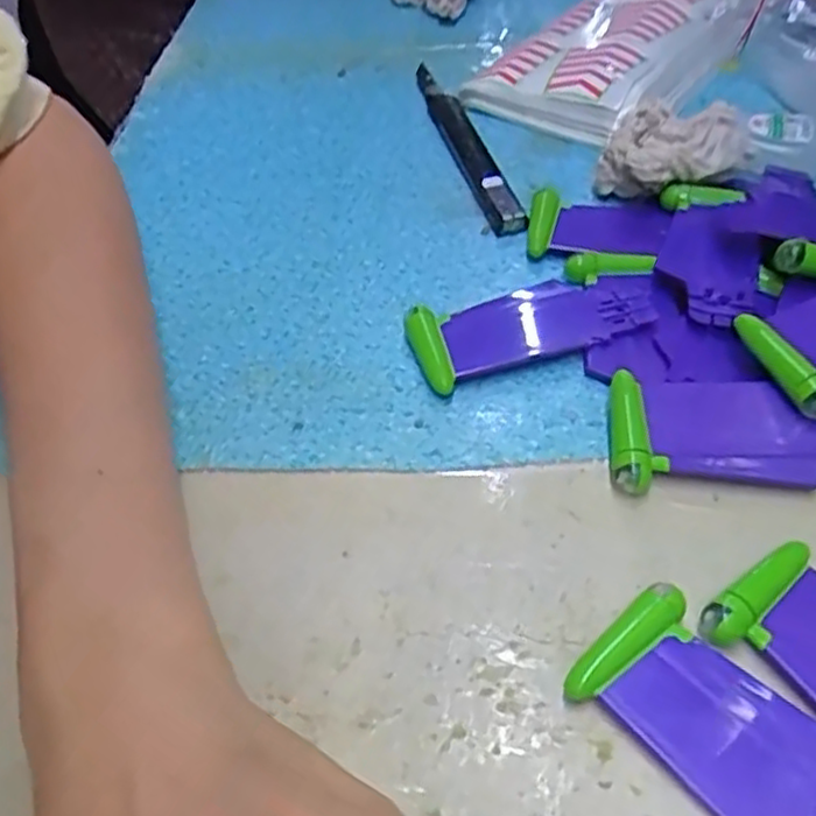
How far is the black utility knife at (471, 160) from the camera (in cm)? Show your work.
Edge pixels: (421, 63), (516, 233)
Physical span across the line of sight ≈ 9.8 cm
Apparent span = √((516 - 421)² + (233 - 63)²) = 195 px
Focal length ≈ 810 px
Distance = focal length × physical span / apparent span = 810 × 9.8 / 195 = 40.7 cm
